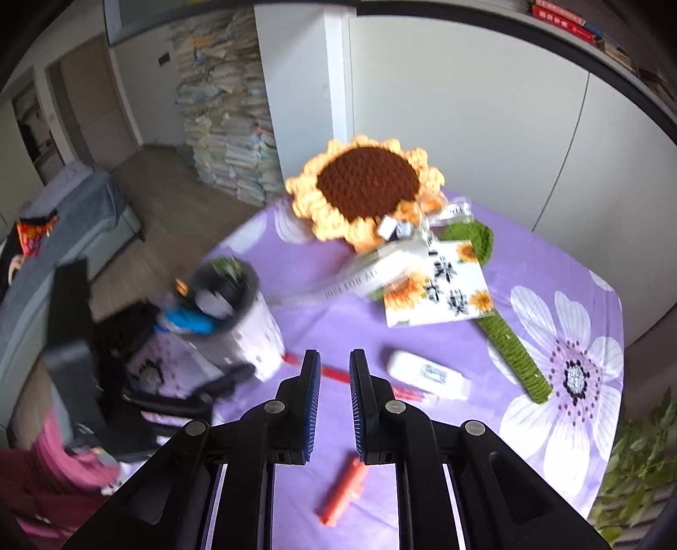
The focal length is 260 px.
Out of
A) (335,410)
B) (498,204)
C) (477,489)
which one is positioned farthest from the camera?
(498,204)

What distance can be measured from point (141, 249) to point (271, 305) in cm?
132.8

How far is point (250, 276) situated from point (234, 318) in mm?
32

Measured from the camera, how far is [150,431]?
0.379ft

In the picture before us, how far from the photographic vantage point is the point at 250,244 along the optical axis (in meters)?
0.330

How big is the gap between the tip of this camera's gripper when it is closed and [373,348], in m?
0.117

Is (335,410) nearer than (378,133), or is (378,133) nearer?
(335,410)

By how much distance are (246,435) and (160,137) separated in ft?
10.524

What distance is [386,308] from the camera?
0.776 ft

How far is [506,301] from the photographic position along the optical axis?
257mm

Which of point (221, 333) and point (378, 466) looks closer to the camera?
point (221, 333)

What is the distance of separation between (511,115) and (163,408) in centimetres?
66.1

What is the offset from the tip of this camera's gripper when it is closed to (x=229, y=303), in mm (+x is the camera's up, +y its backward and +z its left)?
(27, -30, 70)

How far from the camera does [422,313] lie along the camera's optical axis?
9.09 inches

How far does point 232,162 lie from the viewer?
42.36 inches

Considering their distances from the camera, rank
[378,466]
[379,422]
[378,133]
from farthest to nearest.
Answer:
[378,133] → [378,466] → [379,422]

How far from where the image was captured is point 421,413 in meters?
0.076

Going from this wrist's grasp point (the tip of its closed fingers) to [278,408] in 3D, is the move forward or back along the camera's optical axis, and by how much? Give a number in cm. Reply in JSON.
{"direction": "back", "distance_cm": 5.3}

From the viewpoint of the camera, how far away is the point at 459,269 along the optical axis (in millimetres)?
247

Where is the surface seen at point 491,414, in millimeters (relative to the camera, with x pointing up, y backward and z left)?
(-116, -190, -143)

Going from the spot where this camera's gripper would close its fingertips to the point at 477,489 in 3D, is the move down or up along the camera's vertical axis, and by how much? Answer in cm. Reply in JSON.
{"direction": "down", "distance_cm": 1.7}

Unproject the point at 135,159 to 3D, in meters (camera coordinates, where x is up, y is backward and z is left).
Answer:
(1.580, -2.165, 2.440)

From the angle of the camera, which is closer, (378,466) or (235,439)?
(235,439)

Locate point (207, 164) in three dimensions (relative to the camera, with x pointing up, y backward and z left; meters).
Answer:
(0.725, -1.256, 0.749)

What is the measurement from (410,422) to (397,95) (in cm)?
63.6

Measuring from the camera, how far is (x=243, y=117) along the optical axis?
0.830m

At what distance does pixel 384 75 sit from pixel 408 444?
2.157 feet
